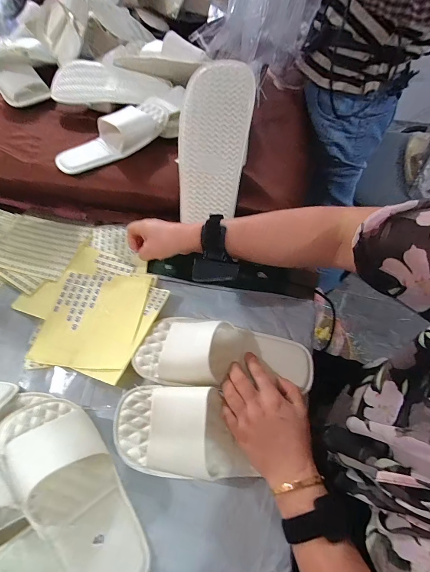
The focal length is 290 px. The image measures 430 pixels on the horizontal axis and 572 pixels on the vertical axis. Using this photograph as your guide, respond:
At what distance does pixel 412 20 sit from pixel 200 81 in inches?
11.94

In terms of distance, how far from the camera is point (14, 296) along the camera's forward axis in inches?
19.97

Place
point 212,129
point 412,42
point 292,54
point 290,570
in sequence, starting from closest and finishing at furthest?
point 290,570, point 212,129, point 412,42, point 292,54

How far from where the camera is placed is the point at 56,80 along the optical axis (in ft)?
2.08

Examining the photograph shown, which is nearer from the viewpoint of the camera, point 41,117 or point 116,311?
point 116,311

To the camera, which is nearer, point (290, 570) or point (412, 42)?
point (290, 570)

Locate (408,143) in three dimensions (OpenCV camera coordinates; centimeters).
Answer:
(70.6, -52.1, 104.3)

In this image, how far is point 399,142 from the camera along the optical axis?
3.542ft

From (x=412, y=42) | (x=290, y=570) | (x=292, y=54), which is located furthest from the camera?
(x=292, y=54)

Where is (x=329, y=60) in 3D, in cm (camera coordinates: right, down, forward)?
(22.9, -45.2, 57.3)

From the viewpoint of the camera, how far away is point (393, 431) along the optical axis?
265 mm

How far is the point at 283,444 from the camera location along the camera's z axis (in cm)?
32.8

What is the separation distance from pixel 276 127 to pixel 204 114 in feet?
0.70

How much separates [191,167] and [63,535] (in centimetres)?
49.3

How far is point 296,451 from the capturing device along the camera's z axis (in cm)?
32.1

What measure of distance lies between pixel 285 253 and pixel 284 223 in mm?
43

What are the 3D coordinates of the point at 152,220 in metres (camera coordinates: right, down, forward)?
(-0.099, -0.104, 0.454)

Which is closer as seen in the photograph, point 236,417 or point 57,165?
point 236,417

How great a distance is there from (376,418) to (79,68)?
2.792ft

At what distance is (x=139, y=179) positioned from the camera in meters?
0.53

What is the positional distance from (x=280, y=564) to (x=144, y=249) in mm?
427

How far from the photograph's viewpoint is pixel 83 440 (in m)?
0.33

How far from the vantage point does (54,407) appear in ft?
1.24
